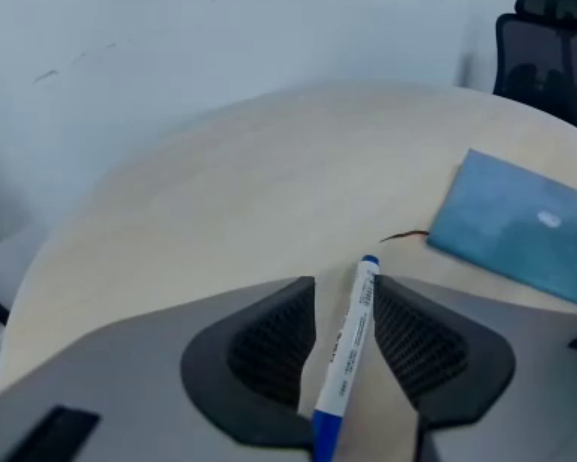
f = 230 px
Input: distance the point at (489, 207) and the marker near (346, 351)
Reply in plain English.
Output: Best guess: 205 mm.
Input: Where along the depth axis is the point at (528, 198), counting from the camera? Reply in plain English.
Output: It's 168 mm away.
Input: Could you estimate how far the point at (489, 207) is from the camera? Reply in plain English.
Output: Its depth is about 184 mm.
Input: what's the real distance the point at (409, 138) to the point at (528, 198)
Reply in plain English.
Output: It comes to 200 mm.
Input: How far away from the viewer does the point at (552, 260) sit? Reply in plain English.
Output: It's about 128 mm away.
